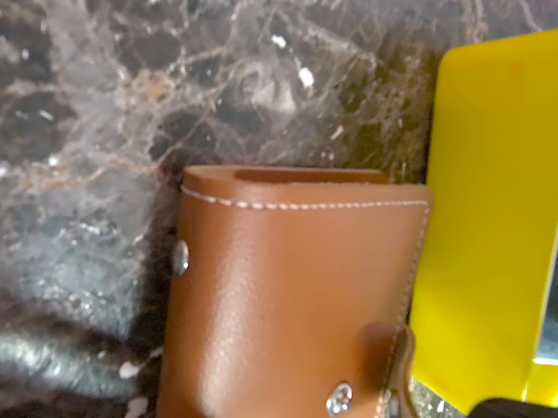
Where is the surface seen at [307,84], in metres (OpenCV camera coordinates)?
(0.006, -0.029, 0.115)

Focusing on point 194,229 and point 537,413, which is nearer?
point 194,229

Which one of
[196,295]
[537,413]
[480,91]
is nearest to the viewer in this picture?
[196,295]

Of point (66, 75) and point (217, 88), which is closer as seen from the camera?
point (66, 75)

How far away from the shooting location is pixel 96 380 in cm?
8.4

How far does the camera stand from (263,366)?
0.097 m

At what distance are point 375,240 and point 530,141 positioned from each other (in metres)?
0.056

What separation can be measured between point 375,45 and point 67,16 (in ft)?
0.295

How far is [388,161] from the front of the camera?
5.96 inches

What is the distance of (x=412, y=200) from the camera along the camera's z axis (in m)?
0.125

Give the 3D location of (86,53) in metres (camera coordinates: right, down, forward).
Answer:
(-0.033, -0.025, 0.070)

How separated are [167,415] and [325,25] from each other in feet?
0.302

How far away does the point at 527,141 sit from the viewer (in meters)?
0.141

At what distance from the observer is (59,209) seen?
7.2cm

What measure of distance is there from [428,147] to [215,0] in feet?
0.338

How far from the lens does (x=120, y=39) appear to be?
75mm

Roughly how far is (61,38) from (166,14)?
0.021m

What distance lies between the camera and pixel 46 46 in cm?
6.5

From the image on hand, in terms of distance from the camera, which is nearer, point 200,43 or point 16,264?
point 16,264

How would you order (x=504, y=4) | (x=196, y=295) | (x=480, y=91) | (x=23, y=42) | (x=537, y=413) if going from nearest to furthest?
(x=23, y=42) → (x=196, y=295) → (x=537, y=413) → (x=480, y=91) → (x=504, y=4)

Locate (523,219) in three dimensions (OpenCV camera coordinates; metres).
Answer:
(0.066, 0.003, 0.145)

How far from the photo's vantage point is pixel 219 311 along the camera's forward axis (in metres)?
0.084

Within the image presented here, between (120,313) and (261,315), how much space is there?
29 mm
